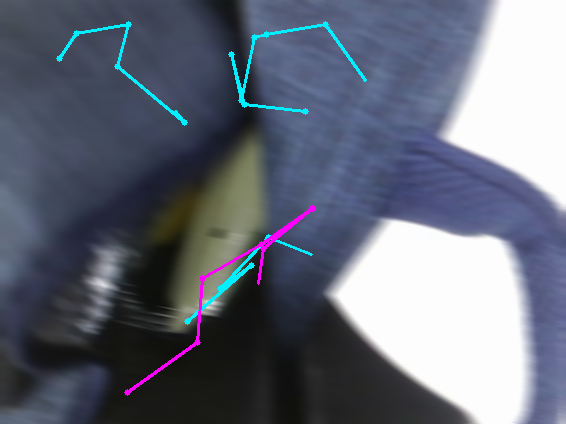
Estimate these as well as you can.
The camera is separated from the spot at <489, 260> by eleven inches.
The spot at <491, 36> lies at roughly ten inches from the camera.
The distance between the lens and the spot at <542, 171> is ten inches.
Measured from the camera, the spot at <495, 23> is ten inches away.
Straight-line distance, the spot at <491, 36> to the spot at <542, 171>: three inches.
